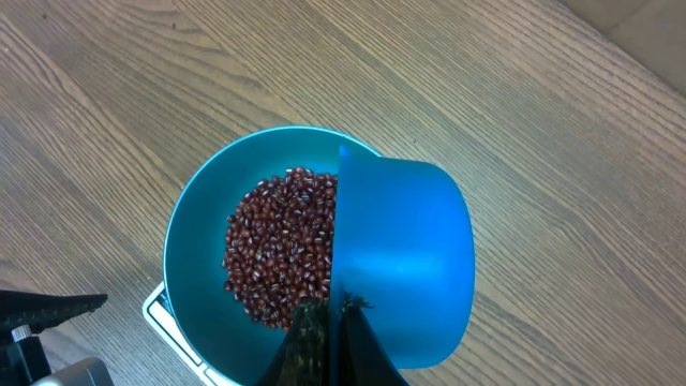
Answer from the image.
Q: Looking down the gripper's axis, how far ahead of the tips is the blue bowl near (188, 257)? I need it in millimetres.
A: roughly 124 millimetres
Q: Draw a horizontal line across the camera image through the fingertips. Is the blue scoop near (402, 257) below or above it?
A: above
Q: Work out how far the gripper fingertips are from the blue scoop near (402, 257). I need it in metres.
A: roughly 0.025 metres
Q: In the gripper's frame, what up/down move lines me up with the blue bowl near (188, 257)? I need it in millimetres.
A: 69 millimetres down
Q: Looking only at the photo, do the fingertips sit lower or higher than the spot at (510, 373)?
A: higher
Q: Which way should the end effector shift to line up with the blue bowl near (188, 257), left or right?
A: left
